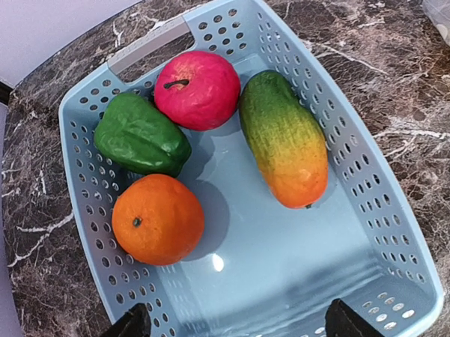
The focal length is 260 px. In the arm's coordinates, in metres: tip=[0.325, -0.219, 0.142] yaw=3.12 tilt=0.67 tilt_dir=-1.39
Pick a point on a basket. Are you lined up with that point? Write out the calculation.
Basket: pixel (250, 296)
Where the gripper would land if lowered vertically: (261, 275)
Gap right in the picture ≈ -0.010 m
Gap up in the picture ≈ -0.019 m
Picture right, in the arm's axes = (cos(yaw), sin(yaw)) = (cos(3.12), sin(3.12)) = (-1.000, 0.022)
Picture up, in the arm's axes = (-sin(yaw), cos(yaw)) = (-0.022, -1.000)
Move = gap right · picture right + gap up · picture up = -0.010 · (-1.000, 0.022) + (-0.019) · (-0.022, -1.000) = (0.010, 0.019) m
Goal = tip + move = (0.325, -0.219) + (0.010, 0.019) = (0.335, -0.200) m
Length of the move = √(0.010² + 0.019²) = 0.021 m
Lined up (within 0.02 m)? 0.021 ≥ 0.02, so no
